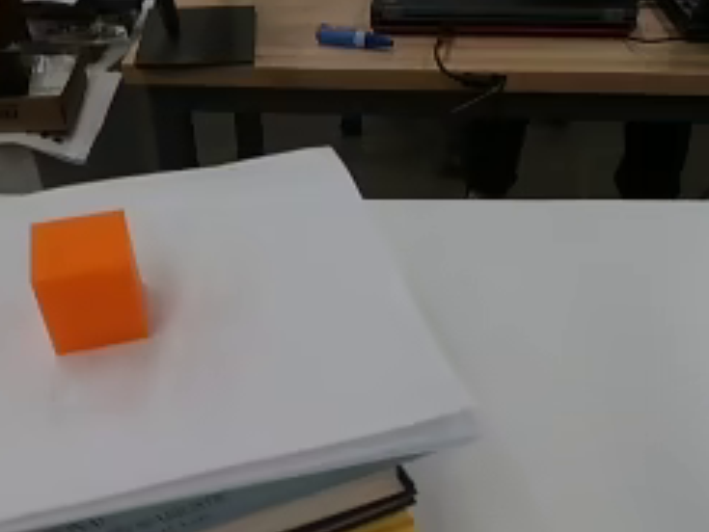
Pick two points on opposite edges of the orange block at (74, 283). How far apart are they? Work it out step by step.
Actual span: about 3.9 cm
Opposite edges: (37, 291), (136, 271)
Span in pixels = sqrt((136 - 37)^2 + (291 - 271)^2) = 101 px
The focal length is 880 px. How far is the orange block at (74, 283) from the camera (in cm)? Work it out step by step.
Distance from the camera = focal length * actual span / span in pixels = 880 * 3.9 / 101 = 34.0 cm
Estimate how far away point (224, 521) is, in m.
0.35
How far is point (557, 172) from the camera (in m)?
2.09
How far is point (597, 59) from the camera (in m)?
1.13
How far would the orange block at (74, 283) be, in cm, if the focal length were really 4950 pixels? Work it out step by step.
Distance from the camera = focal length * actual span / span in pixels = 4950 * 3.9 / 101 = 191.1 cm
